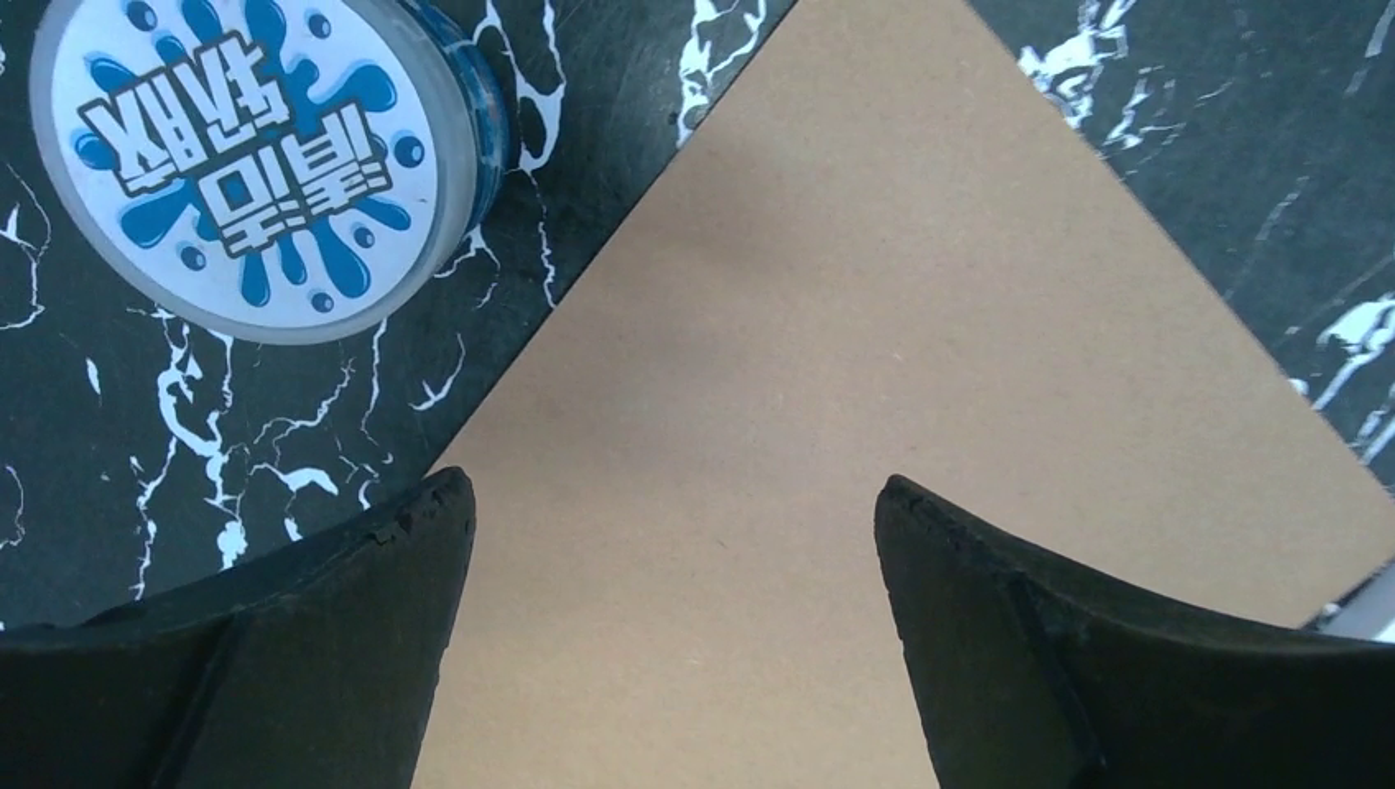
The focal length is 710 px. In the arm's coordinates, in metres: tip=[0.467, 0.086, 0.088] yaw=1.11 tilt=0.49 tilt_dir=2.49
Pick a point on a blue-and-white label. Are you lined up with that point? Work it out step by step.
Blue-and-white label: pixel (239, 115)
Going straight down, the gripper lands at: (654, 376)
Offset right in the picture ≈ -0.068 m
Offset up in the picture ≈ 0.072 m
Picture right, in the arm's axes = (cos(yaw), sin(yaw)) = (cos(1.11), sin(1.11)) = (0.445, 0.896)
Picture up, in the arm's axes = (-sin(yaw), cos(yaw)) = (-0.896, 0.445)
Move = offset right · picture right + offset up · picture up = -0.068 · (0.445, 0.896) + 0.072 · (-0.896, 0.445) = (-0.095, -0.029) m
Target = tip + move = (0.467, 0.086) + (-0.095, -0.029) = (0.372, 0.057) m
Distance to move = √((-0.095)² + (-0.029)²) = 0.099 m
Lined up (within 0.02 m)? 0.099 ≥ 0.02, so no
